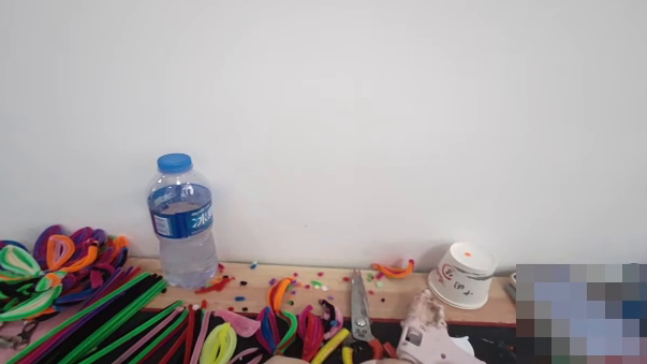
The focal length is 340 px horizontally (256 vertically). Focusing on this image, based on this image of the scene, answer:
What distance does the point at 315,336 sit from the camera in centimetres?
37.8

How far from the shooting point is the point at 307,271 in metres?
0.48

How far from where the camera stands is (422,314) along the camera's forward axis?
0.40m

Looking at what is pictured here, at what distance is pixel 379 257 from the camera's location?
0.49 m

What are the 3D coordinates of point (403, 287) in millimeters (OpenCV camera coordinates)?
(98, 171, 470)

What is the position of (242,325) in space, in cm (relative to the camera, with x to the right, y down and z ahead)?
(-8.8, 19.6, 38.8)

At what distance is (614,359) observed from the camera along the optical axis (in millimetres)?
397

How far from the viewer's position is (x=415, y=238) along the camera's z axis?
0.47 meters

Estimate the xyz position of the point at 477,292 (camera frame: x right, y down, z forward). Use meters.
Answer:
(0.176, 0.165, 0.439)

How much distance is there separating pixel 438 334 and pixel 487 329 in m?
0.08

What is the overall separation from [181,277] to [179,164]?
0.20 m

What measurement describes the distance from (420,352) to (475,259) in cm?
14.2

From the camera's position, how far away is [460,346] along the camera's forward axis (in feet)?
1.25

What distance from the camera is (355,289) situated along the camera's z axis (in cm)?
45.0

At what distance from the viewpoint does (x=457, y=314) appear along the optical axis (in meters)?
0.44
